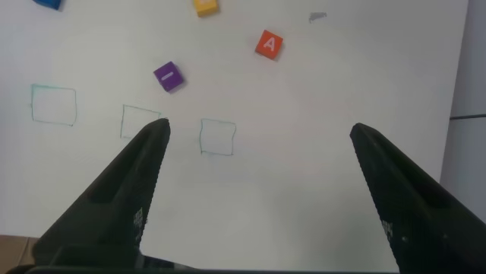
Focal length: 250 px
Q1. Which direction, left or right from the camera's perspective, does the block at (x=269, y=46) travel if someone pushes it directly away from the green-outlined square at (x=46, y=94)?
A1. right

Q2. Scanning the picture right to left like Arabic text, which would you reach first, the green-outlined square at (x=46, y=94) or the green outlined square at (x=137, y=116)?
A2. the green outlined square

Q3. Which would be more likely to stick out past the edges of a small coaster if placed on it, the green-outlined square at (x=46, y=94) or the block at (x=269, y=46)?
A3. the green-outlined square

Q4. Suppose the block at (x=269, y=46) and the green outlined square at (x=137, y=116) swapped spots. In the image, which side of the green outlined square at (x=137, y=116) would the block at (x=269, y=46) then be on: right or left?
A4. left

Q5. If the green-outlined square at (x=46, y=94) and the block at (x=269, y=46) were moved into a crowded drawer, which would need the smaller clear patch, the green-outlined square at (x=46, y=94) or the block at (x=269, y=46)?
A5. the block

